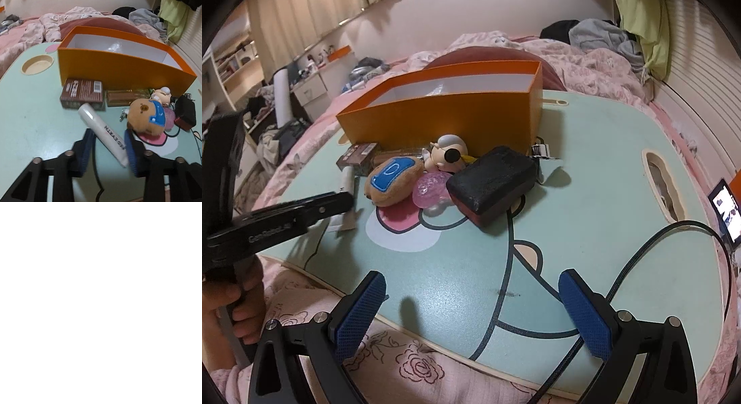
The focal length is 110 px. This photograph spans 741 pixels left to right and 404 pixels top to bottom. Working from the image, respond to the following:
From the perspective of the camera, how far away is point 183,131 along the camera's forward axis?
0.481 ft

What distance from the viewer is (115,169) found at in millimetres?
106

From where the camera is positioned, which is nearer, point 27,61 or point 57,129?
point 57,129

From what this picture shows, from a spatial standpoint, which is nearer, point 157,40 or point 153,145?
point 153,145

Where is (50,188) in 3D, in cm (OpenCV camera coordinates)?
(-5.6, 9.2, 8.1)

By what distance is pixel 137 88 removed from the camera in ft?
0.554

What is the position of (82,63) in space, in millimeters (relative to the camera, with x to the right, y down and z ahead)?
(-25, -51, 142)

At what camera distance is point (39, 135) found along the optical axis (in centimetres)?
11.8

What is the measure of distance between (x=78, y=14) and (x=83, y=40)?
369 mm

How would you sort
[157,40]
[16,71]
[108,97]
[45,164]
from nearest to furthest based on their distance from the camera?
[45,164], [108,97], [16,71], [157,40]

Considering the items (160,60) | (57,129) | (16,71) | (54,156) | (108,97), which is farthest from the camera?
(160,60)

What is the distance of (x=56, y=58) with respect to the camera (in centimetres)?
22.2

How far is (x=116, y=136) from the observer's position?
11.8 centimetres

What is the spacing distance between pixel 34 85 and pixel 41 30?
0.516 meters

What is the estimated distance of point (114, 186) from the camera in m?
0.093

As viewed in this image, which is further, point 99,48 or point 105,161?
point 99,48

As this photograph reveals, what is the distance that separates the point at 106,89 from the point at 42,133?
116mm

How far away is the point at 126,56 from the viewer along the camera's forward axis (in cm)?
13.1

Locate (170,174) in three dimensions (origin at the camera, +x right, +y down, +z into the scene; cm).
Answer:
(5.1, 5.5, 5.6)

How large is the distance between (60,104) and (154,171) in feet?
0.456

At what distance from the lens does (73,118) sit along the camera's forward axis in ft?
0.459

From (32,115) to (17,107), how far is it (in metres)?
0.035

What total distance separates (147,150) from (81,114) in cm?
8.6
